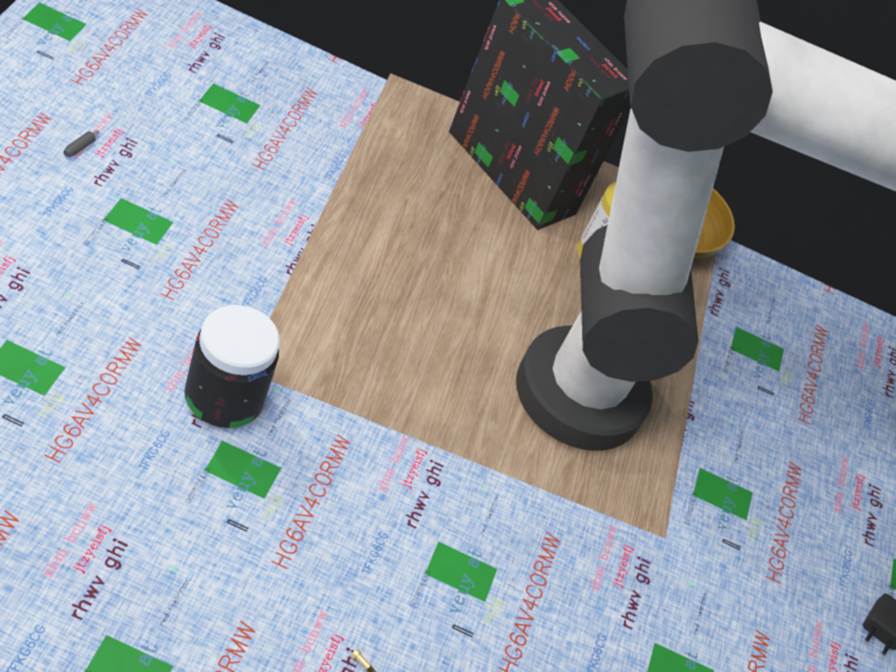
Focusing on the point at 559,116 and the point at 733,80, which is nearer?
the point at 733,80

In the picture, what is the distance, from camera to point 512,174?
1512 mm

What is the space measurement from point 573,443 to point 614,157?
1.385 meters

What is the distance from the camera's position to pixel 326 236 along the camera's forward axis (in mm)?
1414

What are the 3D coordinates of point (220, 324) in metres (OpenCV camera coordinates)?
(-0.199, -0.010, 1.178)

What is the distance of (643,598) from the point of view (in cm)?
124.3

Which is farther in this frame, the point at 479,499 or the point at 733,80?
the point at 479,499

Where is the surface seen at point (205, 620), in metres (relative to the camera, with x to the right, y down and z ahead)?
(-0.199, 0.234, 1.105)

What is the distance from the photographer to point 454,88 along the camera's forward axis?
260.8cm

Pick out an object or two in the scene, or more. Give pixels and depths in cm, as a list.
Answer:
- plug (80, 143): 138.2 cm
- charger (882, 622): 127.7 cm

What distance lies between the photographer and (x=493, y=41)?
1.462 metres

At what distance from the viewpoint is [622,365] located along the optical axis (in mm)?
1245

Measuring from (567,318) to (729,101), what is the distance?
46.9 cm

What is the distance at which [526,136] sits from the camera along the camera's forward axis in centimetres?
147.3

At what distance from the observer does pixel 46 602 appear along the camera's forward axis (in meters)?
1.076

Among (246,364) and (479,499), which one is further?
(479,499)

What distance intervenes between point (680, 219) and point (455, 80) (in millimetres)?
1560

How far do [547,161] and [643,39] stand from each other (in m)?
0.454
